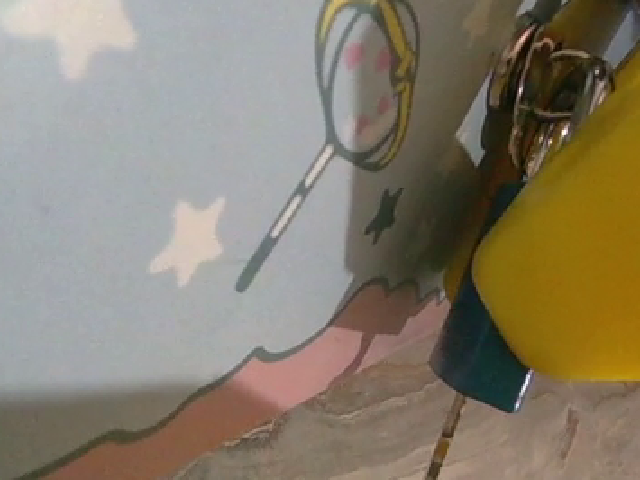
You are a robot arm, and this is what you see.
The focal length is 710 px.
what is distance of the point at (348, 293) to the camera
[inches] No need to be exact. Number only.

3

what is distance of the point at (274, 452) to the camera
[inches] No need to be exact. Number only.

7

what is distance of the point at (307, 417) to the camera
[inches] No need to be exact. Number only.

7

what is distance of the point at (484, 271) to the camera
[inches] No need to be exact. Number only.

3

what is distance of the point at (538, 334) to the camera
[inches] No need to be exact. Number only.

3

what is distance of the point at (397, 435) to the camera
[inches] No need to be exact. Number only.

8

